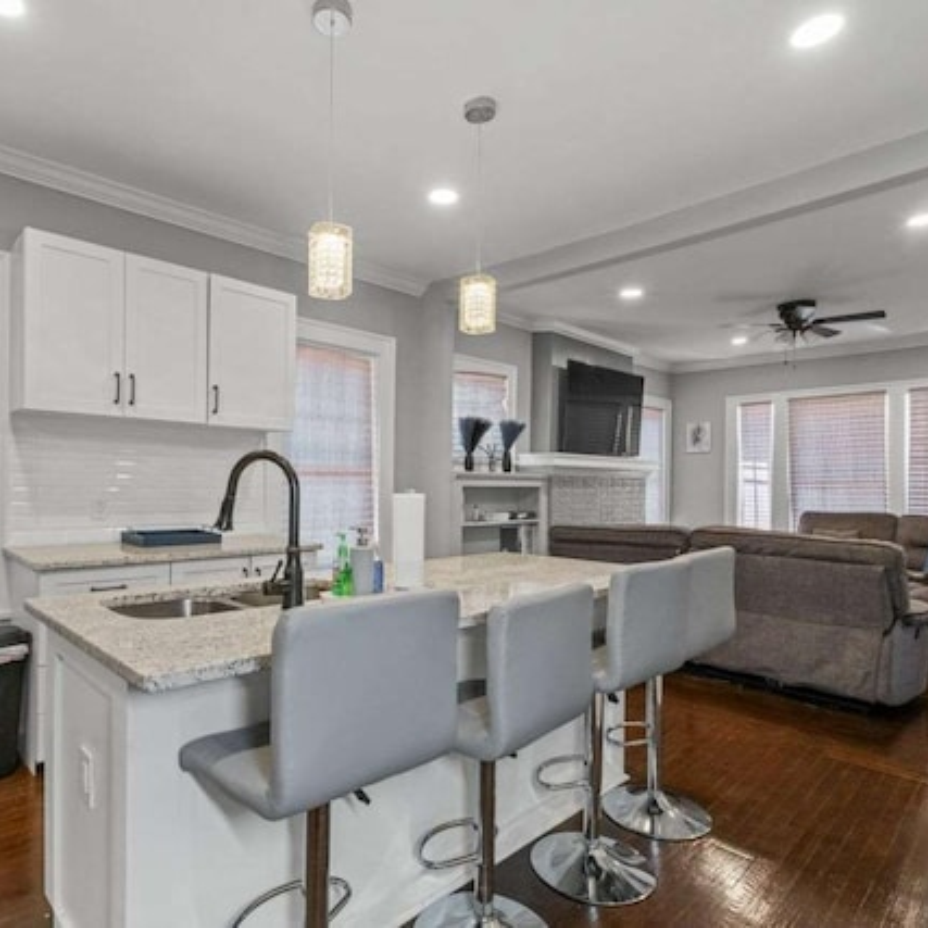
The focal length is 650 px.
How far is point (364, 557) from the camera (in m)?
1.948
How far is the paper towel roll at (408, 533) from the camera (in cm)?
221.1
